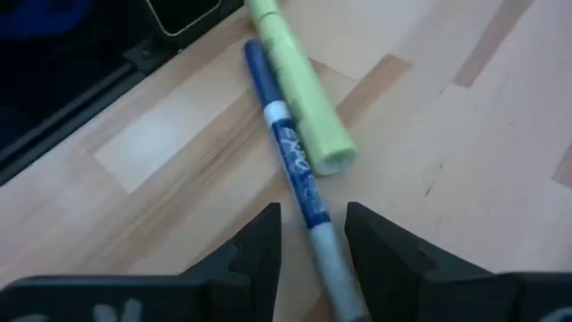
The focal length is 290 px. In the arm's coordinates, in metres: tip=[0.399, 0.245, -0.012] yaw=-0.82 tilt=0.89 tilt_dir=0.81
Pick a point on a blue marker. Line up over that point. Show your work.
Blue marker: at (290, 153)
Spot straight below the gripper: (315, 211)
Offset right in the image ≈ -0.008 m
Offset up in the image ≈ 0.018 m
Image right, in the arm's axes = (cos(yaw), sin(yaw)) = (cos(-0.82), sin(-0.82)) = (0.682, -0.731)
Image up, in the arm's axes = (-sin(yaw), cos(yaw)) = (0.731, 0.682)
Move = offset right * image right + offset up * image up = -0.008 * (0.682, -0.731) + 0.018 * (0.731, 0.682) = (0.008, 0.018) m
New position = tip + move = (0.399, 0.245) + (0.008, 0.018) = (0.407, 0.263) m
Length of the move = sqrt(0.008^2 + 0.018^2) = 0.01970 m
Lined up before the move (within 0.02 m)? 0.01970 < 0.02, so yes
